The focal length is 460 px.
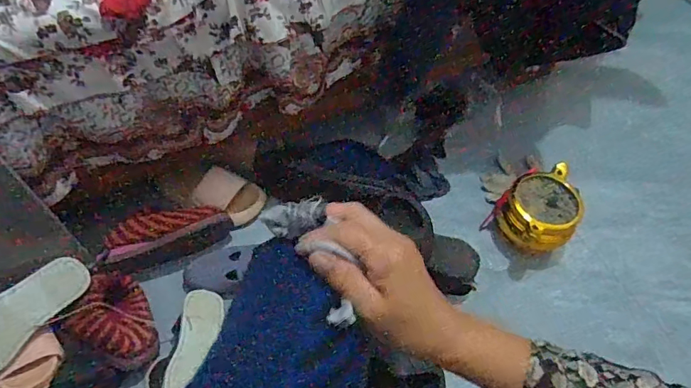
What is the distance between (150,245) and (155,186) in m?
0.103

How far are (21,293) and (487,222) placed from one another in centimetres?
82.1

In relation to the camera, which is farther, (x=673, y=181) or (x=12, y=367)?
(x=673, y=181)

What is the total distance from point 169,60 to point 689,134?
45.40 inches

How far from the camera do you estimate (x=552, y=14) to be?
3.353ft

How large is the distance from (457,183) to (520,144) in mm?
178

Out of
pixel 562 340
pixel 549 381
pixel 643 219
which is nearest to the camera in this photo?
pixel 549 381

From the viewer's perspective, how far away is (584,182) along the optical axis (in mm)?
1056

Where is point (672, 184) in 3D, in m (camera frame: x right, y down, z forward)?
(0.719, -0.021, 1.017)

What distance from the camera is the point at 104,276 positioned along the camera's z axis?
2.473 feet

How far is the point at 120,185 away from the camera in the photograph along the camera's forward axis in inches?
30.18

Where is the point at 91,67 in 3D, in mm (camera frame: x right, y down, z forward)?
(-333, -165, 606)

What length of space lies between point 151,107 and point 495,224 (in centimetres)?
66.3

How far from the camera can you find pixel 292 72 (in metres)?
0.736

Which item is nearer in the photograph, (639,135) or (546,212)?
(546,212)

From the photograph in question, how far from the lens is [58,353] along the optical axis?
71.0cm

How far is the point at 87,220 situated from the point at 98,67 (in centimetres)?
26.4

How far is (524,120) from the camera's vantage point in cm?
106.6

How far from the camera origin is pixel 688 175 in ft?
3.375

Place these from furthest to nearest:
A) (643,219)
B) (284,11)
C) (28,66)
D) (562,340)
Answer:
1. (643,219)
2. (562,340)
3. (284,11)
4. (28,66)

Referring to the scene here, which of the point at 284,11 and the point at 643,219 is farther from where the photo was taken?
the point at 643,219

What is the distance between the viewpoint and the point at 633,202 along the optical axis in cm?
102.8

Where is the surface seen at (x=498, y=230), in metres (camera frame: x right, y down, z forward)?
(0.305, 0.073, 0.919)
